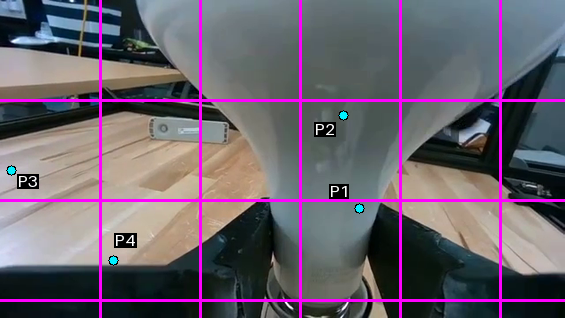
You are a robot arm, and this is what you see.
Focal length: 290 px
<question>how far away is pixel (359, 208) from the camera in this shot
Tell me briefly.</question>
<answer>Depth: 78 millimeters.</answer>
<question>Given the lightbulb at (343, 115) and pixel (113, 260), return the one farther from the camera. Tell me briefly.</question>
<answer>Pixel (113, 260), by depth.</answer>
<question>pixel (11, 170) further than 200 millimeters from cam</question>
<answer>Yes</answer>
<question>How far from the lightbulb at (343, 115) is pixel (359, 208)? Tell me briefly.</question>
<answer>About 30 millimeters, straight-line.</answer>
